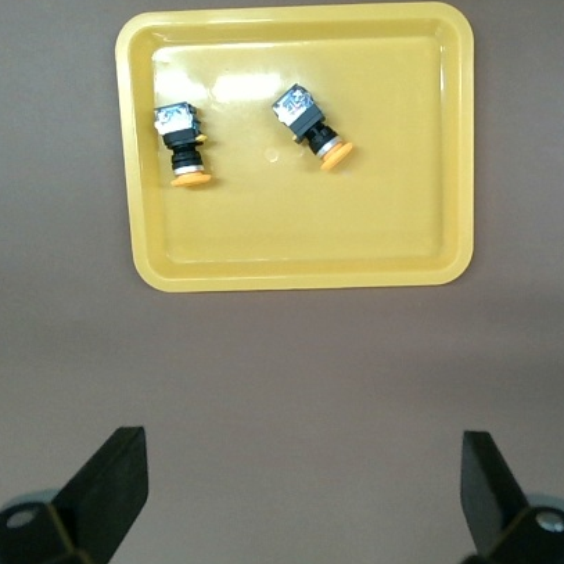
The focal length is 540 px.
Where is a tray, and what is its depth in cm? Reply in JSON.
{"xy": [383, 221], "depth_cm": 54.8}
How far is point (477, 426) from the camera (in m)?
0.576
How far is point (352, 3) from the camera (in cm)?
51.6
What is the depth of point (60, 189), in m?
0.546
